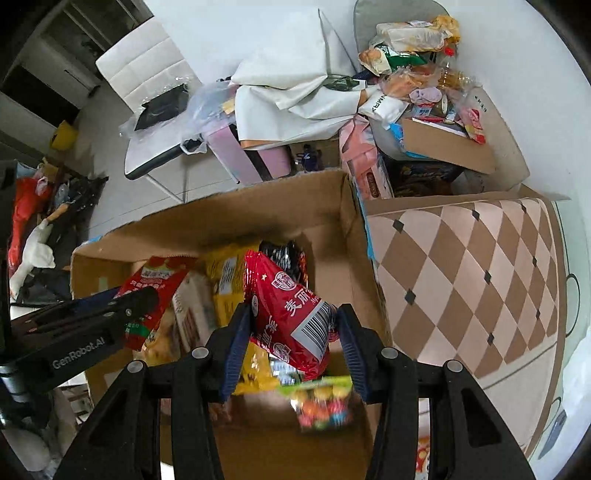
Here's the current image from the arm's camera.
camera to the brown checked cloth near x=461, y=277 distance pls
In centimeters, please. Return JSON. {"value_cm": 21.3}
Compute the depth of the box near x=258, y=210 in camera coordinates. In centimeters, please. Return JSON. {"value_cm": 18.4}
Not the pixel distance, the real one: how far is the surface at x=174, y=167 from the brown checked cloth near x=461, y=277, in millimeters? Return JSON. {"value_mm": 1391}
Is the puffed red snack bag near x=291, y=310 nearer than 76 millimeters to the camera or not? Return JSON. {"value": false}
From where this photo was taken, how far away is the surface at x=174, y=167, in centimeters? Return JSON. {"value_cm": 115.2}
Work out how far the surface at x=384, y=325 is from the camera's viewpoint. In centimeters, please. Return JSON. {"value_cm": 12.5}
